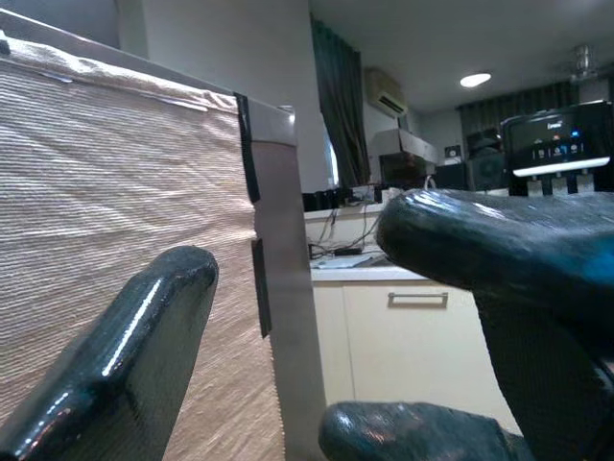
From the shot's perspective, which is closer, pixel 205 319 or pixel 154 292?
pixel 154 292

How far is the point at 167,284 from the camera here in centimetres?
7.3

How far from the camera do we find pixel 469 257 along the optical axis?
63 millimetres

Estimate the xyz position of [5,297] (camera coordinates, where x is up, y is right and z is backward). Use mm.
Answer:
(-27, -122, -153)

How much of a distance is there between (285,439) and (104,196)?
0.775 feet

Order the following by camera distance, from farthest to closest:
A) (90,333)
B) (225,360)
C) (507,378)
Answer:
1. (225,360)
2. (507,378)
3. (90,333)

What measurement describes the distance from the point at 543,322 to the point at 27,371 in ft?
0.610

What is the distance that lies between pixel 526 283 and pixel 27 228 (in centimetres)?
18.4

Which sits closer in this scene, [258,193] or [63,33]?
[63,33]

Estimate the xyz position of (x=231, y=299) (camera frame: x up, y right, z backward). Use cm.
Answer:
(-4.9, -5.5, -26.9)

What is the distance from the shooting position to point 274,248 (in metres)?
0.323

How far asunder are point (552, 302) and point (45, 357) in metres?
0.188

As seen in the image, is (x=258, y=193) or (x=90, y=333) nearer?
(x=90, y=333)

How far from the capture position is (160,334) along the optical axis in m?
0.066

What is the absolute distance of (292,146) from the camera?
0.364m

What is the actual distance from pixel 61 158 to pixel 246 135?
14.6cm

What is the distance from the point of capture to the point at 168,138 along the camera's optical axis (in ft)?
0.764

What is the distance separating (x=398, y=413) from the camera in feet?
0.384

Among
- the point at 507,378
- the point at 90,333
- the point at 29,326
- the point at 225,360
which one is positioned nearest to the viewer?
the point at 90,333

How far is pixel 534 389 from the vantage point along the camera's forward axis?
2.83 inches

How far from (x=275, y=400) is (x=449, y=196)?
0.912 feet

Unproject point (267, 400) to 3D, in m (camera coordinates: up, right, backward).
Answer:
(-0.131, -0.033, -0.294)

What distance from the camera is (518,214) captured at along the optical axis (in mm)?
67
